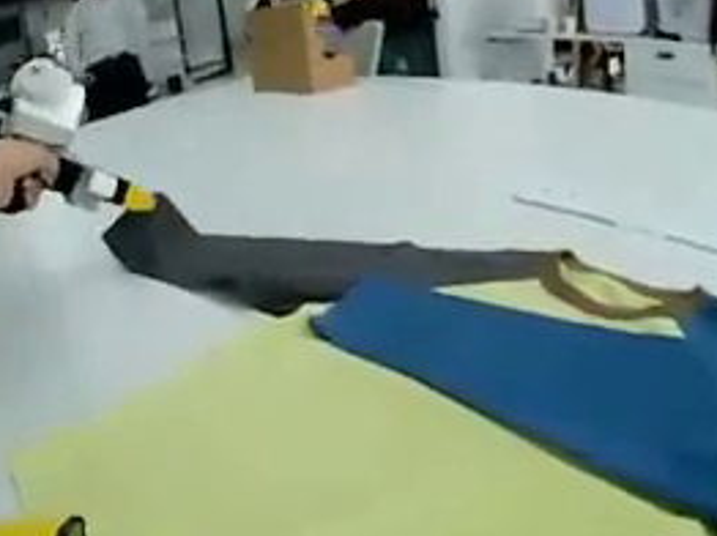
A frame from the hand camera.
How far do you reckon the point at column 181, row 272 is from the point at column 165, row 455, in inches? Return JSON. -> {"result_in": 10.2}
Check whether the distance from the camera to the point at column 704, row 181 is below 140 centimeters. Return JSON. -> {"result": true}
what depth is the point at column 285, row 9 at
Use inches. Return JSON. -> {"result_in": 53.9}
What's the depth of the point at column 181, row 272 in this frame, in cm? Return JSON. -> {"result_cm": 54.5}
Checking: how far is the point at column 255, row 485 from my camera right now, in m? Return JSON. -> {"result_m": 0.289}
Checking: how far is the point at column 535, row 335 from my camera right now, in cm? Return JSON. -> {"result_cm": 36.8}
